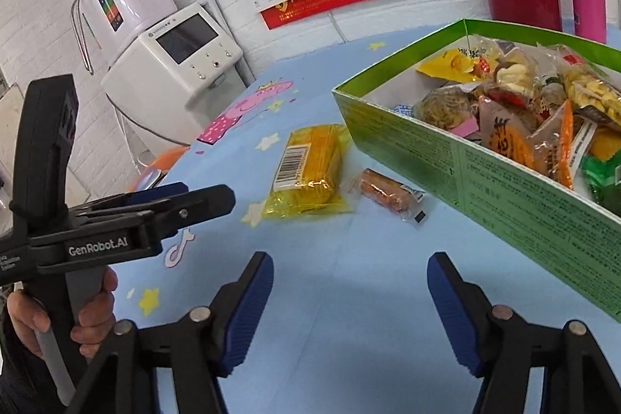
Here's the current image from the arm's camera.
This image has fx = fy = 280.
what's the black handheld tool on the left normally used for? It's a hand-held gripper, used for grasping and picking up objects.
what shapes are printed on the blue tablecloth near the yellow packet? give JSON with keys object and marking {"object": "blue tablecloth", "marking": "stars"}
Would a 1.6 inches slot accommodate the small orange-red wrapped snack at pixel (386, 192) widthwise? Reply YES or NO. YES
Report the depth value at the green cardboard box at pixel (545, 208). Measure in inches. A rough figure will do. 4 inches
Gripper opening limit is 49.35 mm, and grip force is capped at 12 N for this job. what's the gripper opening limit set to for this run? The gripper opening limit is 49.35 mm.
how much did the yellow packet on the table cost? Can't tell, the photo doesn't show what it cost.
